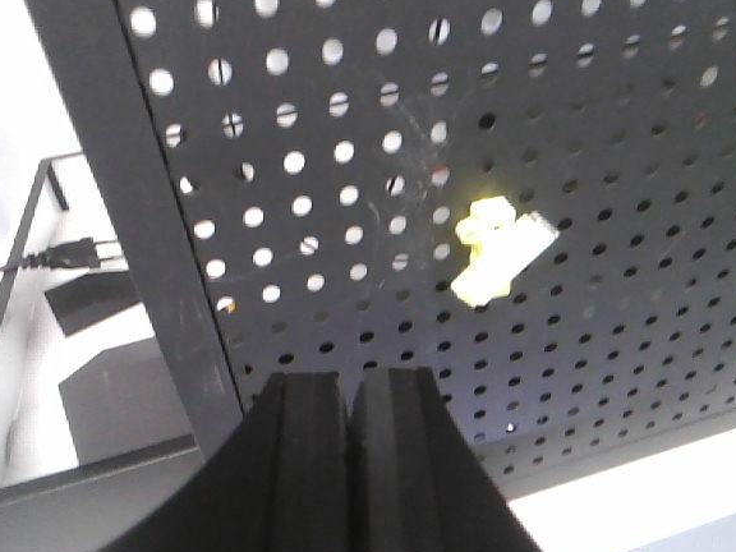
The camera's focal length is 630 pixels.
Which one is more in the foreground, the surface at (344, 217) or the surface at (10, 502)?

The surface at (344, 217)

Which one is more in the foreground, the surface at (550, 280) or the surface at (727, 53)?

The surface at (727, 53)

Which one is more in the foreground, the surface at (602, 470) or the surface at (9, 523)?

The surface at (9, 523)

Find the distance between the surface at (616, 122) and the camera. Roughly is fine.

About 216 millimeters

